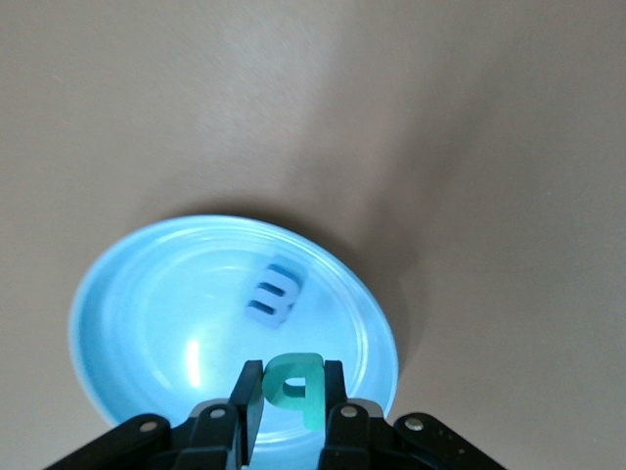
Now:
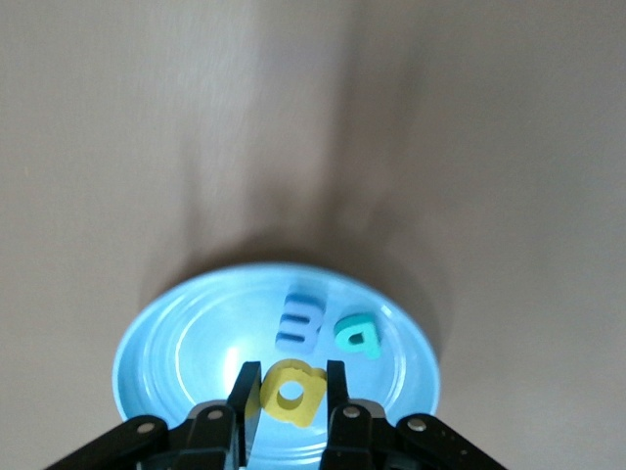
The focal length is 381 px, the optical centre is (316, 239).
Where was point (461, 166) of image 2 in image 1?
[463, 178]
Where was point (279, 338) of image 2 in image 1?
[250, 305]
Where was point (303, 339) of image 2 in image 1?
[273, 311]
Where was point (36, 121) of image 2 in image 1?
[81, 35]
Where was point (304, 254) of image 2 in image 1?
[297, 227]
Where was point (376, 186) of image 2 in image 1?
[380, 177]
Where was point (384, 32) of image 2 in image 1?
[421, 34]
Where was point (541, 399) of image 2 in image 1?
[492, 439]
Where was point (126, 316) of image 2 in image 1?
[108, 249]
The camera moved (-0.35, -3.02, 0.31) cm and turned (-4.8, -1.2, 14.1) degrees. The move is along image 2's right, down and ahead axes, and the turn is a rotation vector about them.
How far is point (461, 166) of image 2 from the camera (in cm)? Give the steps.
In image 1: (463, 178)
Lens distortion: small
With the camera's turn undone = (463, 178) rotated by (4.8, 1.2, -14.1) degrees = (451, 108)
Disparity in y = 108 - 166 = -58 px
Pixels from centre = 108 - 239 = -131 px
Depth = (focal length · move down - pixels from centre · move ahead) / disparity = (381 · (-3.02) - (-131) · 0.31) / (-58) = (-1150.62 - (-40.61)) / (-58) = -1110.01 / (-58) = 19.1 cm
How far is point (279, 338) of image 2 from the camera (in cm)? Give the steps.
In image 1: (250, 305)
Lens distortion: small
With the camera's turn undone = (250, 305) rotated by (4.8, 1.2, -14.1) degrees = (273, 286)
Disparity in y = 286 - 338 = -52 px
Pixels from centre = 286 - 239 = 47 px
Depth = (focal length · move down - pixels from centre · move ahead) / disparity = (381 · (-3.02) - 47 · 0.31) / (-52) = (-1150.62 - 14.57) / (-52) = -1165.19 / (-52) = 22.4 cm
